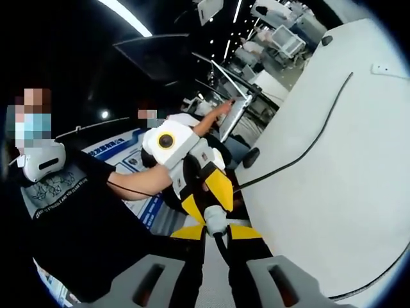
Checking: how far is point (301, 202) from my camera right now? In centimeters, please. 23.3 cm
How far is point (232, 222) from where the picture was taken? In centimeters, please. 41.5 cm
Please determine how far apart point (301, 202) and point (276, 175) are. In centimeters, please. 14.0 cm
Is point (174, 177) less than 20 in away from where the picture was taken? yes
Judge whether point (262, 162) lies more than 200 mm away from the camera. yes
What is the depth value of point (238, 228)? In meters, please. 0.097 m
